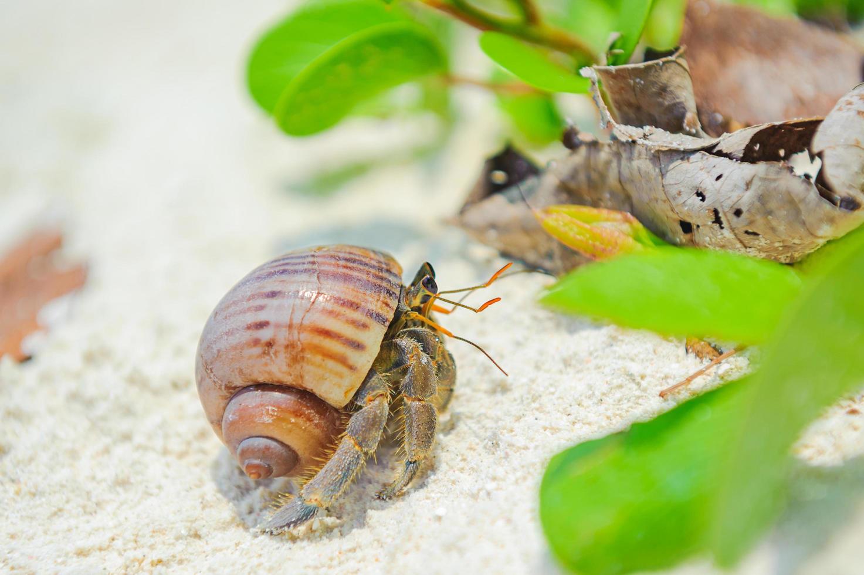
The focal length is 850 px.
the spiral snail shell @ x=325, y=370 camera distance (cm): 10.6
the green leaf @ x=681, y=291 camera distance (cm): 8.0
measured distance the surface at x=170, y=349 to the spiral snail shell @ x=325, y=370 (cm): 4.3
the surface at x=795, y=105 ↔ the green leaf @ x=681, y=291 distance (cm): 6.1
